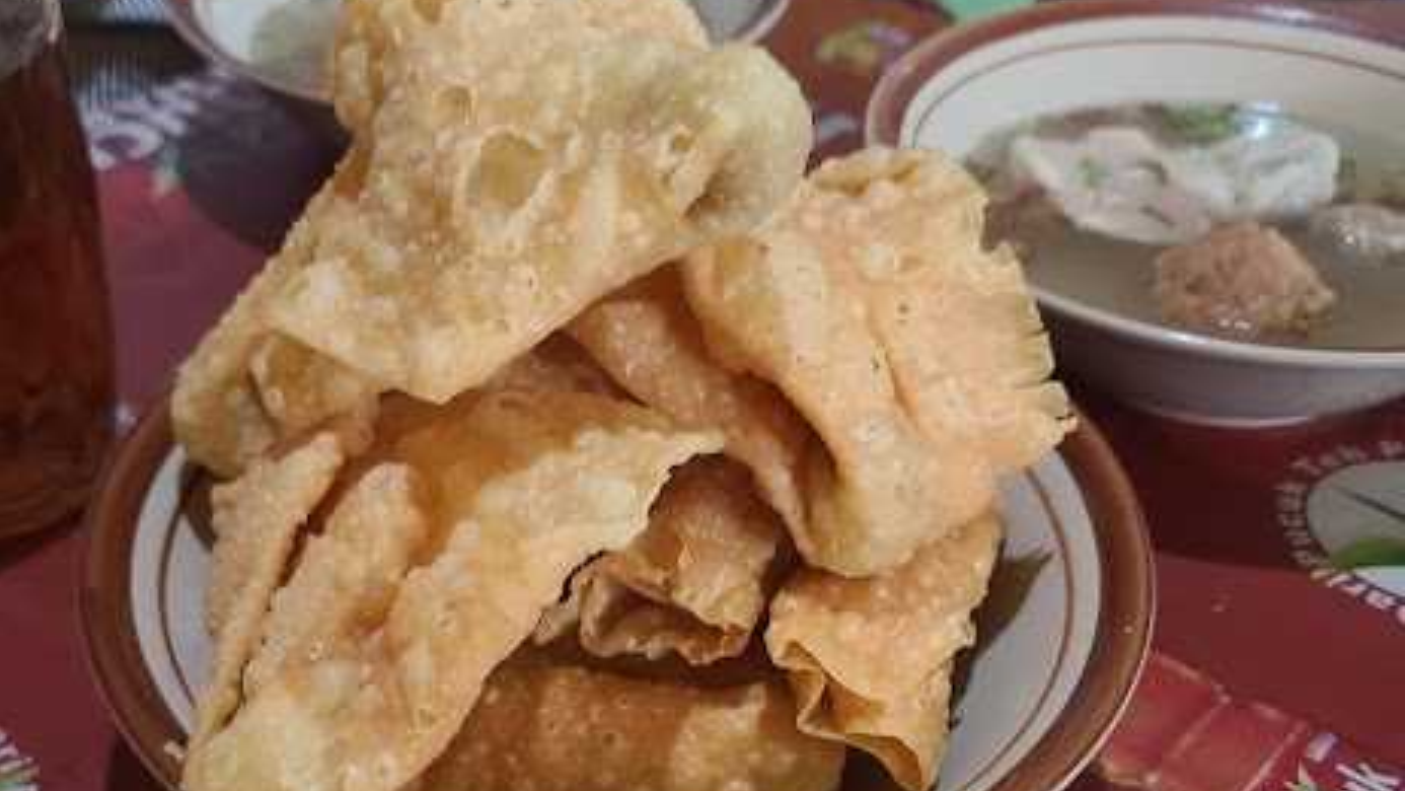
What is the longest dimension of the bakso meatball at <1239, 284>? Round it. 4 cm
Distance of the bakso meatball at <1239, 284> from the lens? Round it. 55 cm
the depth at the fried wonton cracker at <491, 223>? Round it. 39 cm
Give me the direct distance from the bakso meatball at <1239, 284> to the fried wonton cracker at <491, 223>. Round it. 23 cm
